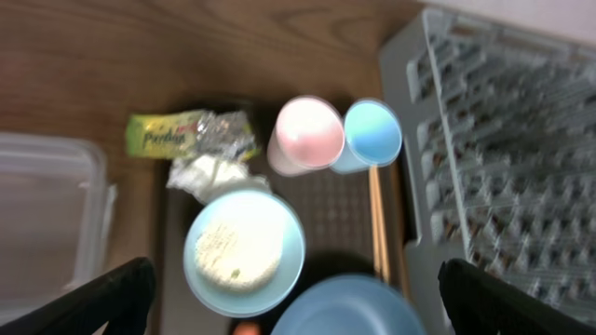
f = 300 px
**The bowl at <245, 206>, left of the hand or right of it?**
Left

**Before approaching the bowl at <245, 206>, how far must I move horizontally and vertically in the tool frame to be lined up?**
Left 5.8 centimetres, down 10.6 centimetres

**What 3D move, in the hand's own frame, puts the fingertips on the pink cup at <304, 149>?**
Right 0.6 centimetres, down 6.0 centimetres, forward 24.8 centimetres

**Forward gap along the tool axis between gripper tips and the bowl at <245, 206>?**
20.0 centimetres

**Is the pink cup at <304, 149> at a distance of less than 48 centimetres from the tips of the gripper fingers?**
Yep

